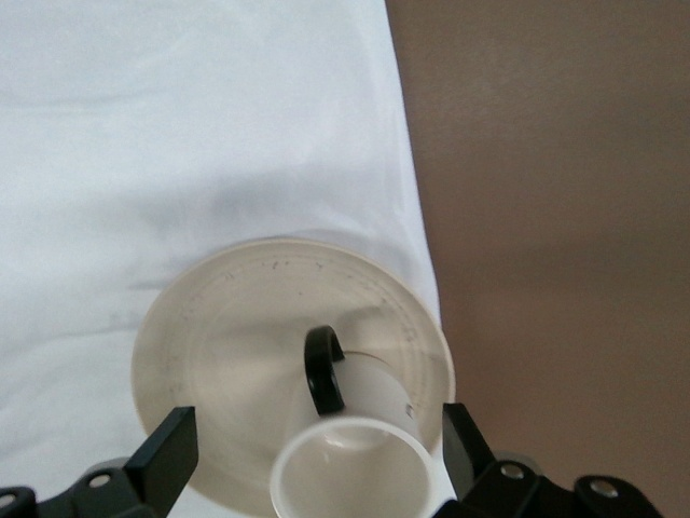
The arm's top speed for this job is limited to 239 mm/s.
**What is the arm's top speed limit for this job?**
The arm's top speed is limited to 239 mm/s.

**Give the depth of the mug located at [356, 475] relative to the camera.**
Around 31 centimetres.

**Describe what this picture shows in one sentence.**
Two black gripper fingers are on either side of a white mug with a black handle, which is over a round off-white plate on a white cloth beside a plain brown surface.

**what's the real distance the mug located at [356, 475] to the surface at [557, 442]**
Around 17 centimetres.

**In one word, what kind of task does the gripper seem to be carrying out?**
Grasping

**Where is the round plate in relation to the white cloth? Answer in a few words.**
On top of the cloth

